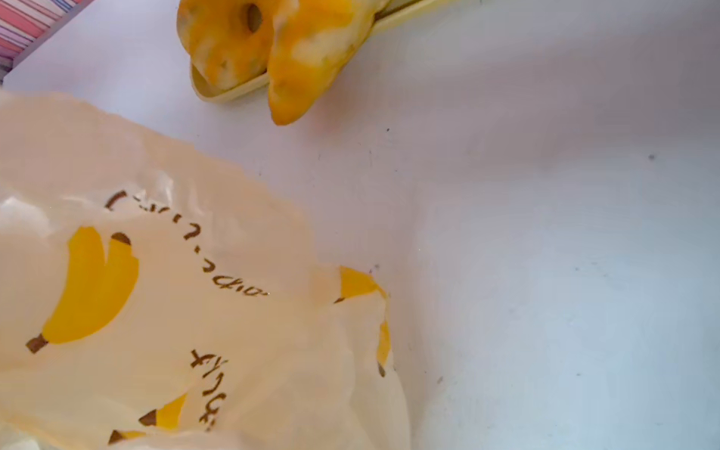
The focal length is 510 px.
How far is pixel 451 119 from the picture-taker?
0.258 metres

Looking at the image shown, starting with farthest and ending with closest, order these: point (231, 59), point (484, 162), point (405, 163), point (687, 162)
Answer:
point (231, 59), point (405, 163), point (484, 162), point (687, 162)

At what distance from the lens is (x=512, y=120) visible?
24.0 cm

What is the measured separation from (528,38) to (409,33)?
2.59 inches

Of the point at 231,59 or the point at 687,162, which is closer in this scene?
the point at 687,162

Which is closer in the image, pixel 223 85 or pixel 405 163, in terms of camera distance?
pixel 405 163

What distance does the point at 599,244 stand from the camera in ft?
0.692

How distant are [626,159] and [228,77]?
0.240 metres

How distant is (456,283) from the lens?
0.797 ft

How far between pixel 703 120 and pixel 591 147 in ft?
0.120

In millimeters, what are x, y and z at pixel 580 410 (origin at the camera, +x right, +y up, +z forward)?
(85, -68, 205)

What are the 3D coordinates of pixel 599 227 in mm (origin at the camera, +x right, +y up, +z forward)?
(93, -1, 212)

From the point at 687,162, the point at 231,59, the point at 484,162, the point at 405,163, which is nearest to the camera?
the point at 687,162

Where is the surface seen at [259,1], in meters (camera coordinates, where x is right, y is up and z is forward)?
(-0.068, 0.135, 0.328)

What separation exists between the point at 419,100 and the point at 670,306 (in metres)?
0.142

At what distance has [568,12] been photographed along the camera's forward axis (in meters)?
0.234

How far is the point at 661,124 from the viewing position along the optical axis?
0.206m

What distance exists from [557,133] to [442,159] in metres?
0.053

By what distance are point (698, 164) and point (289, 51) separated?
18.7 centimetres

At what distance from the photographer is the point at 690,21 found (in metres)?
0.206

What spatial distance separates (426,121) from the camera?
0.266 metres

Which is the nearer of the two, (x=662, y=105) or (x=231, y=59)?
(x=662, y=105)

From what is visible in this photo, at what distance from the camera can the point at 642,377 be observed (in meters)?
0.196
